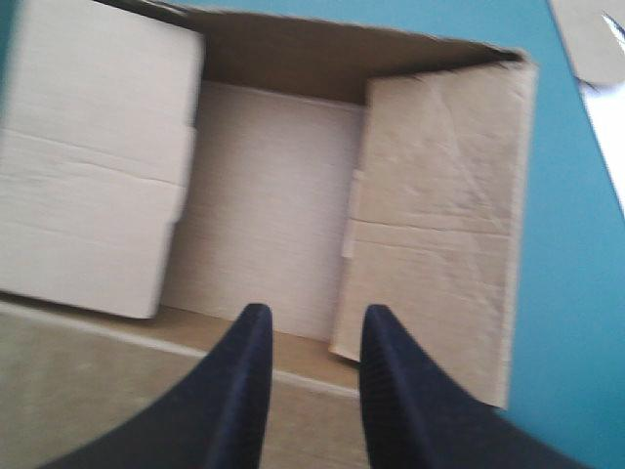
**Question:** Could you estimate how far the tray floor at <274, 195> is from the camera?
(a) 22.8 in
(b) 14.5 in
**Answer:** (b)

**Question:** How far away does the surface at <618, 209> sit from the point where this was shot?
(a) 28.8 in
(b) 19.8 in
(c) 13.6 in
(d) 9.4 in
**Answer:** (c)

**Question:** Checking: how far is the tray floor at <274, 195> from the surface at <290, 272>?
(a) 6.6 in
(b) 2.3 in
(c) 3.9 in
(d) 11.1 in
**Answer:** (b)

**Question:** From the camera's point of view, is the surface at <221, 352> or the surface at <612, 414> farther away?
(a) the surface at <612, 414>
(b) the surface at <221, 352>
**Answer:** (a)

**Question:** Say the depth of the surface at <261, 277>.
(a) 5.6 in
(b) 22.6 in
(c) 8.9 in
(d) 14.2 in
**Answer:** (d)

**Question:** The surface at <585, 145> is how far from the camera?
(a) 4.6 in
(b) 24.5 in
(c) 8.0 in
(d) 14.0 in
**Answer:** (d)

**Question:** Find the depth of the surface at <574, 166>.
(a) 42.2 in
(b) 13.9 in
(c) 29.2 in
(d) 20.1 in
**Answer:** (b)

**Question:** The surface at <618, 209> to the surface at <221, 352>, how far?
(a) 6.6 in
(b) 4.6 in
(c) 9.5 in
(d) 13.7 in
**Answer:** (d)

